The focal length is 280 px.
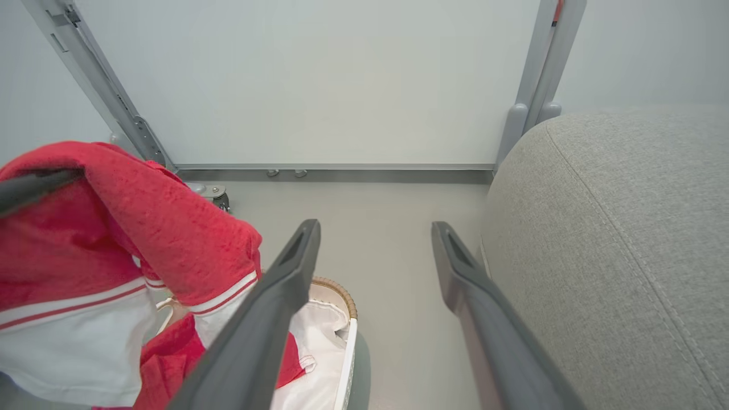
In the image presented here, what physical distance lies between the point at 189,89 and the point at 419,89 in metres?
0.56

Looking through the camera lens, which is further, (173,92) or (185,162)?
(185,162)

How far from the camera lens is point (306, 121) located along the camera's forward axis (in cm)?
70.2

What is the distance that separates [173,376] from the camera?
1.137ft

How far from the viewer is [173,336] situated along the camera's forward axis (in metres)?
0.37

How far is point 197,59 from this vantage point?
2.061ft

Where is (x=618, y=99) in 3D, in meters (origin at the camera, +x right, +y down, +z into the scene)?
(0.546, -0.224, 0.576)

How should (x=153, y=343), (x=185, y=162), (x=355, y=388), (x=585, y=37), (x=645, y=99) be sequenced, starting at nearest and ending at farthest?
1. (x=153, y=343)
2. (x=355, y=388)
3. (x=585, y=37)
4. (x=645, y=99)
5. (x=185, y=162)

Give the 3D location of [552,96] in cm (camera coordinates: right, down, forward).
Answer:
(40.9, -23.2, 59.4)

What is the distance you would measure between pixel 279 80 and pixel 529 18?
0.52 m

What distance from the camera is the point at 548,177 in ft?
1.03

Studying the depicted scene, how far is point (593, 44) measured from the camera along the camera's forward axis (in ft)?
1.70

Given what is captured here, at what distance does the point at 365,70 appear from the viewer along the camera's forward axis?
0.60 metres

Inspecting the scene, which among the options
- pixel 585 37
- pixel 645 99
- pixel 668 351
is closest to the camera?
pixel 668 351

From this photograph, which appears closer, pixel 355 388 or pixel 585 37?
pixel 355 388

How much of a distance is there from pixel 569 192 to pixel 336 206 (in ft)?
1.84

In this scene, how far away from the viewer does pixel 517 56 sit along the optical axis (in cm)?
54.9

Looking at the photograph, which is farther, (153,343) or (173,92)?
(173,92)

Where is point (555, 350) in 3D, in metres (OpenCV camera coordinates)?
(0.171, 0.130, 0.242)

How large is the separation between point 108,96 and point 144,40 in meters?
0.18

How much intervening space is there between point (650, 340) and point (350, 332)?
10.88 inches

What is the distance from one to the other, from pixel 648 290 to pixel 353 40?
23.15 inches

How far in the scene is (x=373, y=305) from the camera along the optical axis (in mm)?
546
